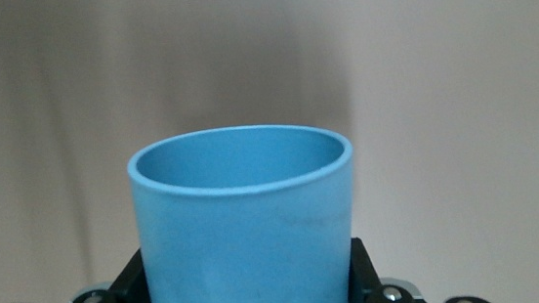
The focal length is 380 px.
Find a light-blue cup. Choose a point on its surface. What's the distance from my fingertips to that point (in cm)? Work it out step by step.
Where the fingertips would meet: pixel (253, 256), depth ≈ 16.4 cm
Light-blue cup: pixel (244, 207), depth ≈ 10.9 cm
Forward = object depth - fingertip depth = 10.9 - 16.4 = -5.5 cm
Right of the fingertips ≈ 0.1 cm
Down from the fingertips ≈ -3.4 cm
Total distance = √(forward² + right² + down²) = √((-5.5)² + 0.1² + (-3.4)²) = 6.5 cm
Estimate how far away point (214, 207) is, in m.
0.11
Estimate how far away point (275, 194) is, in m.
0.11
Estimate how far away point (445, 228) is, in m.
0.23
